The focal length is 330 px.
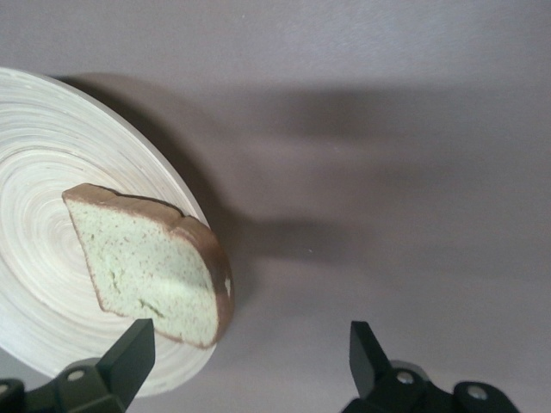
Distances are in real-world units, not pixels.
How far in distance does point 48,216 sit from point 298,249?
0.221 metres

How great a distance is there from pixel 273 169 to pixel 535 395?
0.275 meters

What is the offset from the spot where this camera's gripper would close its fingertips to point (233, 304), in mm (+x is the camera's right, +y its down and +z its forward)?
(-20, 8, 71)

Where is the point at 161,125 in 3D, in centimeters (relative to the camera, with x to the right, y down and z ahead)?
(-8.5, -6.1, 24.4)

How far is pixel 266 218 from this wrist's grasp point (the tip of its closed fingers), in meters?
0.105

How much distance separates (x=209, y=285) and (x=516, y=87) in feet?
0.717

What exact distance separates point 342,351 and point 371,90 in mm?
216

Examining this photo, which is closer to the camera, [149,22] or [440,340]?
[149,22]

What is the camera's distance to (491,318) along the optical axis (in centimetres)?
24.7

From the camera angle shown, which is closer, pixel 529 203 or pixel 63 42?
pixel 529 203

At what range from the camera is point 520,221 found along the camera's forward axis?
21.6 centimetres

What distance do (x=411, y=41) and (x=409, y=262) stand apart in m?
0.148

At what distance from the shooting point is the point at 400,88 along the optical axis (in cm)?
20.1

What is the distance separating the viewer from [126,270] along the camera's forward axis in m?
0.248

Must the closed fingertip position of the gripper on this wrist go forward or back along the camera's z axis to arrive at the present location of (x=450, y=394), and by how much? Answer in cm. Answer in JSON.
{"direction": "back", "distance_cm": 6.0}

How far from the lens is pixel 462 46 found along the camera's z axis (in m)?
0.186

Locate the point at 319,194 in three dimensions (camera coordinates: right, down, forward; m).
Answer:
(0.030, -0.009, 0.239)

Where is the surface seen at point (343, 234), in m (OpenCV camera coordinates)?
(0.049, 0.020, 0.246)

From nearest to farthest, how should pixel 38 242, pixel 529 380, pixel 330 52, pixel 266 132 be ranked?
pixel 330 52, pixel 266 132, pixel 529 380, pixel 38 242

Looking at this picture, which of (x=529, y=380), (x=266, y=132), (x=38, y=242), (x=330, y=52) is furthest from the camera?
(x=38, y=242)

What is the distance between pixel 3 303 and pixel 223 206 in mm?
263

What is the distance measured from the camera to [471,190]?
0.215m

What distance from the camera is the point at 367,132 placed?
215 millimetres

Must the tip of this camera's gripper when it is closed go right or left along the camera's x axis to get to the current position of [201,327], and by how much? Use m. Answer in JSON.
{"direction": "left", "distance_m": 0.044}

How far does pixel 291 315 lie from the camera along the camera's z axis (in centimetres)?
28.6

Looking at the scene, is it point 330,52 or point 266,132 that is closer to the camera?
point 330,52

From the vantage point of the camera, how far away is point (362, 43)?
197 mm
